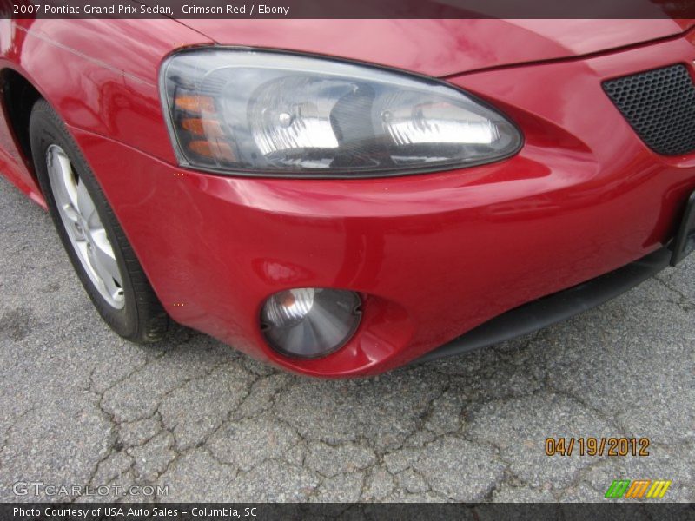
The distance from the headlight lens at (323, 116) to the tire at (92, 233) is 0.62 m.
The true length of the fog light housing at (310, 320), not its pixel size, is 0.15 m.
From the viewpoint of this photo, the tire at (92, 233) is 1.75 m away.
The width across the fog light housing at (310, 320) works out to 0.11 m.
